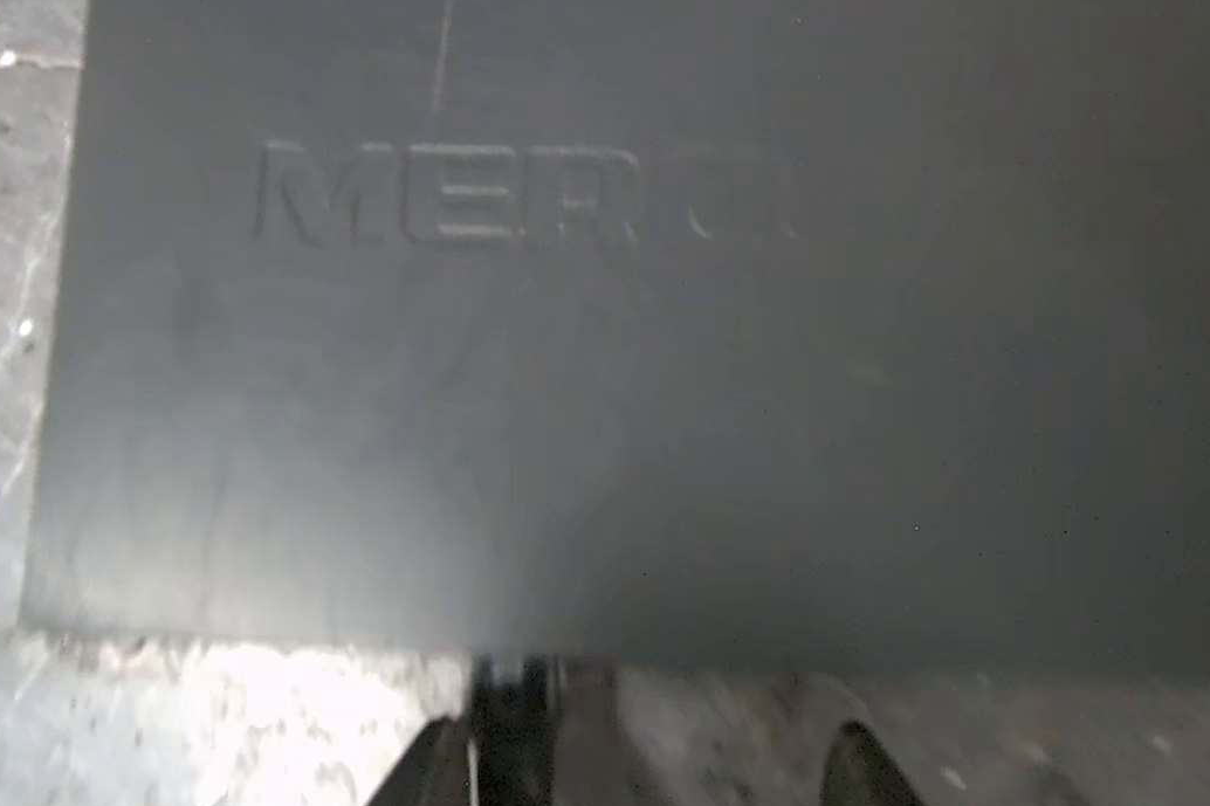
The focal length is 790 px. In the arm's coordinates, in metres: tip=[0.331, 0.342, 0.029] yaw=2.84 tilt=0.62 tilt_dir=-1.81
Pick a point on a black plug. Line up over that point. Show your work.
Black plug: at (516, 729)
Where the gripper would land: (645, 706)
Gap right in the image ≈ -0.017 m
Gap up in the image ≈ -0.002 m
Image right, in the arm's axes = (cos(yaw), sin(yaw)) = (cos(2.84), sin(2.84)) = (-0.955, 0.297)
Image up, in the arm's axes = (-sin(yaw), cos(yaw)) = (-0.297, -0.955)
Move = gap right × image right + gap up × image up = -0.017 × (-0.955, 0.297) + (-0.002) × (-0.297, -0.955) = (0.017, -0.003) m
Goal = tip + move = (0.331, 0.342) + (0.017, -0.003) = (0.348, 0.339) m
Length of the move = √(0.017² + (-0.003)²) = 0.017 m
Lined up to begin with (within 0.02 m)? 0.017 < 0.02, so yes
